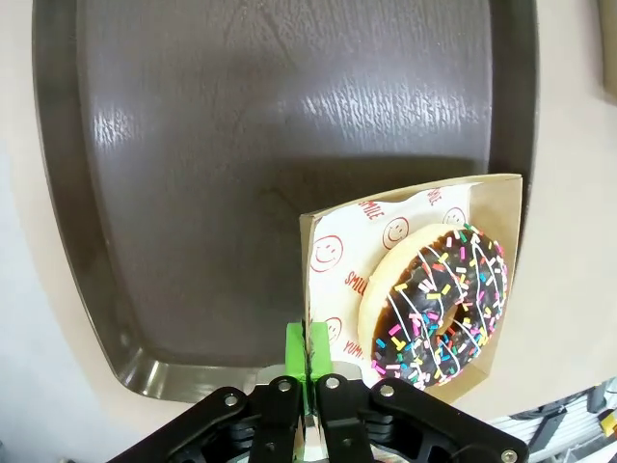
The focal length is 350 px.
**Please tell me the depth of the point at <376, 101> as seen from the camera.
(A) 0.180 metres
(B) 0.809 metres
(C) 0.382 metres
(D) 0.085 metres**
(A) 0.180 metres

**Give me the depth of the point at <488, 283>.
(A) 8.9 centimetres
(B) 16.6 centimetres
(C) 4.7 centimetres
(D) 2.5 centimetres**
(B) 16.6 centimetres

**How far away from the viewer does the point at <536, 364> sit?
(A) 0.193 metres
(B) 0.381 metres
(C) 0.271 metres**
(C) 0.271 metres

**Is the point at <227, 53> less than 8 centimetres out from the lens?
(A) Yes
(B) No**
(B) No

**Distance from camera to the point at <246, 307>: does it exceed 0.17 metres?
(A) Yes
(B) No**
(A) Yes

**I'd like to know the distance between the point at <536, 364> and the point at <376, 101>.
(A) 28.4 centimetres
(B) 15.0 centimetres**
(A) 28.4 centimetres

